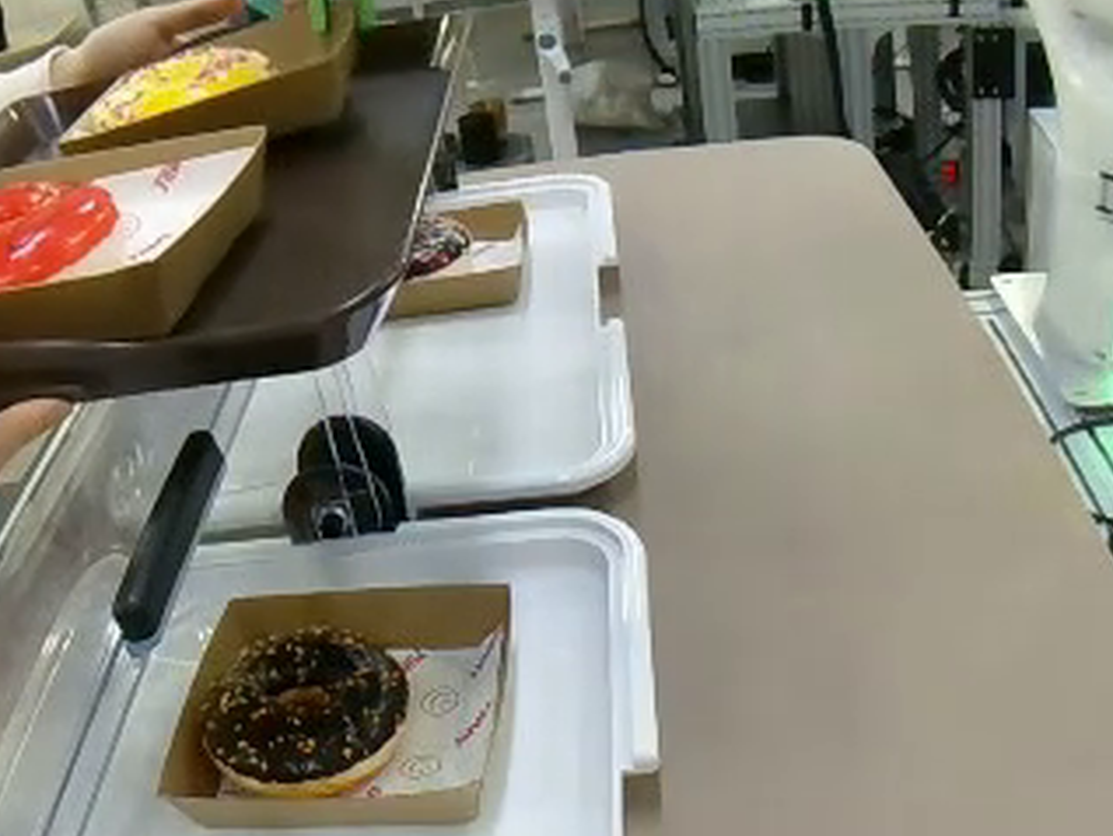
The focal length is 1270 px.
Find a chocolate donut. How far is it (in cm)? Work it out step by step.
Pixel: (306, 711)
Opposite edges: (208, 711), (404, 711)
Size in pixels = 404 - 208 = 196 px
Actual size ≈ 8.9 cm
Distance from the camera = focal length * actual size / size in pixels = 1270 * 8.9 / 196 = 57.7 cm
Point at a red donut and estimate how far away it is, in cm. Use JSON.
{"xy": [26, 250], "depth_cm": 42.8}
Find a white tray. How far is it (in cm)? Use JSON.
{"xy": [502, 400], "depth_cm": 77.2}
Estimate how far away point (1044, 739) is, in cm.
50.5
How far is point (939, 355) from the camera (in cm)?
75.4
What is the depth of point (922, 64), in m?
2.692
